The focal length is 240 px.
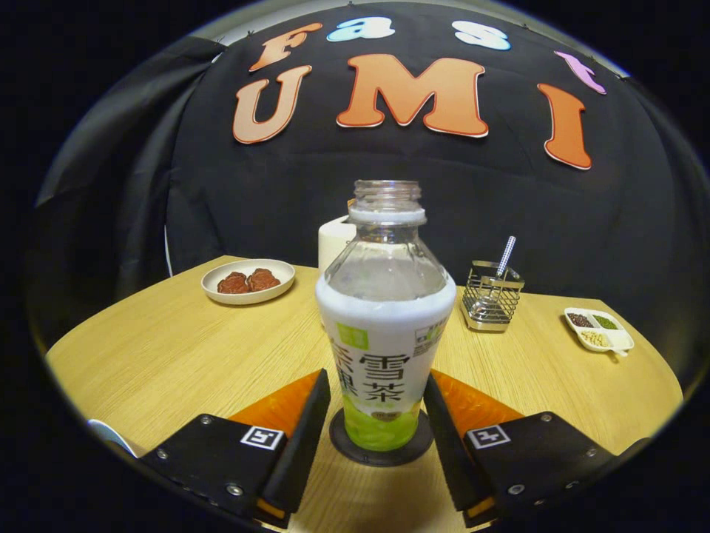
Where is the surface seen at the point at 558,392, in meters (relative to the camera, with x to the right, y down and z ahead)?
(0.224, 0.162, 0.161)

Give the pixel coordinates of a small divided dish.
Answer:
(598, 331)

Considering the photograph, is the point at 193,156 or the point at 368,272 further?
the point at 193,156

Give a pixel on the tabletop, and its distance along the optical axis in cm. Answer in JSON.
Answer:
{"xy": [179, 354], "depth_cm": 24.4}

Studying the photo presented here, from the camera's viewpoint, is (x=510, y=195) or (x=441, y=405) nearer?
(x=441, y=405)

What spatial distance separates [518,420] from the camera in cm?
5.8

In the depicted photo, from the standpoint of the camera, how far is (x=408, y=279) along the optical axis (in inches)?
3.18

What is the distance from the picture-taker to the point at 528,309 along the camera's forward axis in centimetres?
34.5

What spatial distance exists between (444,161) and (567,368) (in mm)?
482

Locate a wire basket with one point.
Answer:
(491, 300)

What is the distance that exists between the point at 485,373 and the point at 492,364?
0.066ft

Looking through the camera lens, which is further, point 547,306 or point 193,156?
point 193,156

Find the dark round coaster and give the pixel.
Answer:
(381, 458)

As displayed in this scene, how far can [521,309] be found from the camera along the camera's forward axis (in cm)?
34.7

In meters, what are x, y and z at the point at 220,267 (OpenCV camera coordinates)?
(-0.305, 0.000, 0.491)

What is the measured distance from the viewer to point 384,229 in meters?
0.085

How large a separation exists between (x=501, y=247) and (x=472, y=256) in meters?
0.072

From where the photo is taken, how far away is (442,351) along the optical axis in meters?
0.258

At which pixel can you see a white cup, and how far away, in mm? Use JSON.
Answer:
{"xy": [336, 240], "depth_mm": 287}

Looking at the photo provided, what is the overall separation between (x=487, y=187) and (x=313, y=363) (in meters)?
0.485

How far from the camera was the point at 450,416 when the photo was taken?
0.081 m

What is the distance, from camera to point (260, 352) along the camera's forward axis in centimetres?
26.8
